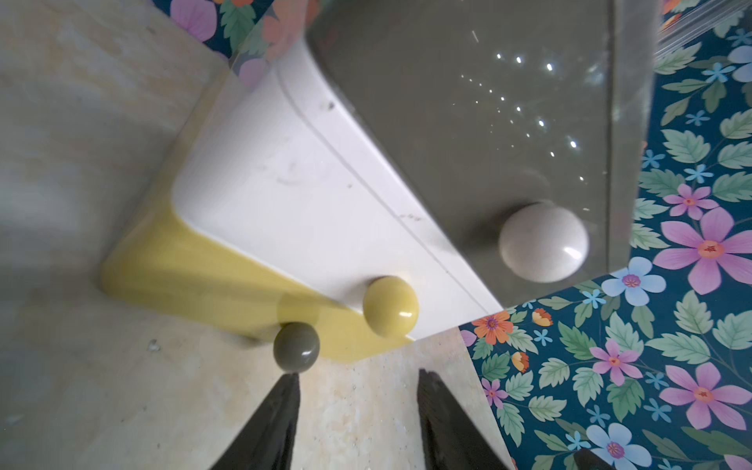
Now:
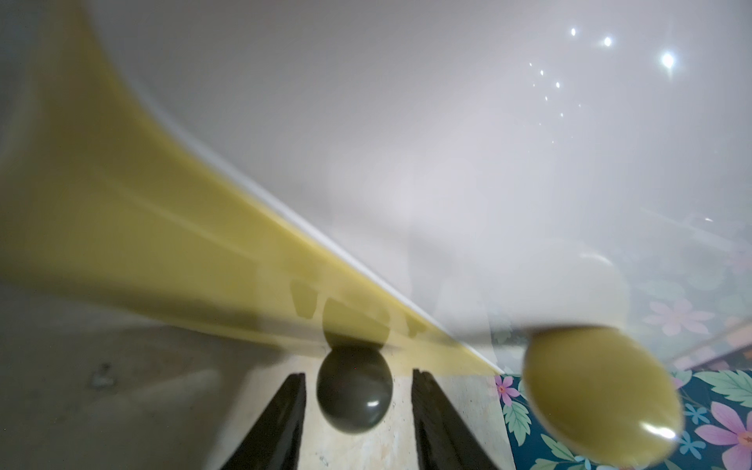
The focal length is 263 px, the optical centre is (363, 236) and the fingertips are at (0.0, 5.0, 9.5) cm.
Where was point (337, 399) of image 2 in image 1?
[284, 353]
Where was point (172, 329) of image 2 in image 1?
[187, 323]
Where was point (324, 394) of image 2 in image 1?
[277, 352]
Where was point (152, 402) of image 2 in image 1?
[179, 361]
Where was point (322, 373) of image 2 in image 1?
[276, 340]
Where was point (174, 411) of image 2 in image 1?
[191, 368]
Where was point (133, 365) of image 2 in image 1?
[167, 341]
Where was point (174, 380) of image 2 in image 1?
[189, 350]
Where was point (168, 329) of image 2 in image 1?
[184, 323]
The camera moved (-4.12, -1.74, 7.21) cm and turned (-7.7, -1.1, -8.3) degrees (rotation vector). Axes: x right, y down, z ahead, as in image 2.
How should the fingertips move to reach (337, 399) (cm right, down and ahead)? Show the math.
In image 1: (284, 353)
Lens distortion: small
Corrected for the turn = (284, 353) rotated by (7.7, 1.1, 8.3) degrees = (280, 301)
Parallax in y = 301 - 399 = -98 px
Pixels from centre = 301 - 236 = 65 px
Depth = (focal length × move down - pixels from centre × move ahead) / parallax = (263 × (-1.74) - 65 × 7.21) / (-98) = (-457.62 - 468.65) / (-98) = -926.27 / (-98) = 9.5 cm
Right of the camera ≈ -0.9 cm
Down from the camera ≈ 5.5 cm
Offset = (right, down, depth) - fingertips = (-0.9, 5.5, 9.5) - (0.0, 5.0, 9.5) = (-0.9, 0.5, 0.0) cm
Between the fingers? yes
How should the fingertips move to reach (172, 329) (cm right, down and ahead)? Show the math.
In image 1: (187, 323)
Lens distortion: small
Corrected for the turn = (187, 323) rotated by (7.7, 1.1, 8.3) degrees = (191, 260)
Parallax in y = 260 - 329 = -69 px
Pixels from centre = 260 - 236 = 24 px
Depth = (focal length × move down - pixels from centre × move ahead) / parallax = (263 × (-1.74) - 24 × 7.21) / (-69) = (-457.62 - 173.04) / (-69) = -630.66 / (-69) = 9.1 cm
Right of the camera ≈ -6.6 cm
Down from the camera ≈ 3.0 cm
Offset = (right, down, depth) - fingertips = (-6.6, 3.0, 9.1) - (0.0, 5.0, 9.5) = (-6.6, -2.0, -0.4) cm
Between the fingers? no
